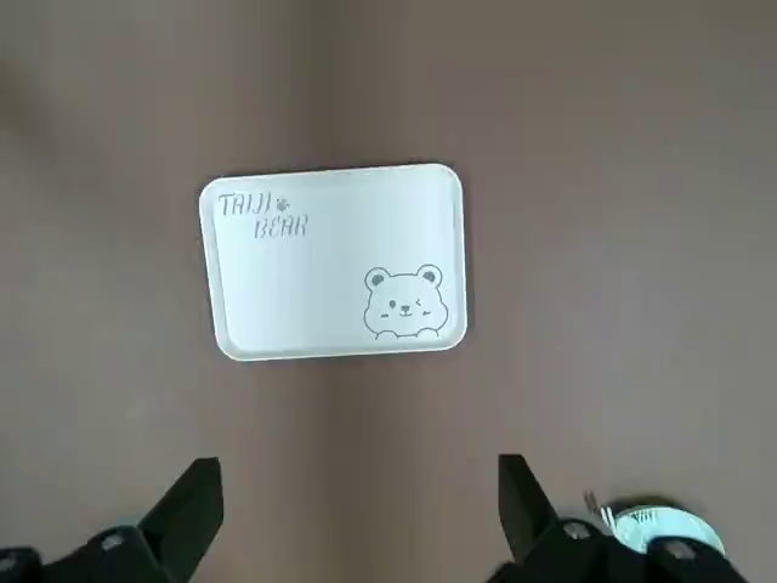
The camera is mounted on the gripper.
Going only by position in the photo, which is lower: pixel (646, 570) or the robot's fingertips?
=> Pixel (646, 570).
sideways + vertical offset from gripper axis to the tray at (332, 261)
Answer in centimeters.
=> 6.3 cm left and 4.5 cm up.
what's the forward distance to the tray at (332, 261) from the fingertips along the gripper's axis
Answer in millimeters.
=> 416 mm.
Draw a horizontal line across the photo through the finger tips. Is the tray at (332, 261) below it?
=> No.
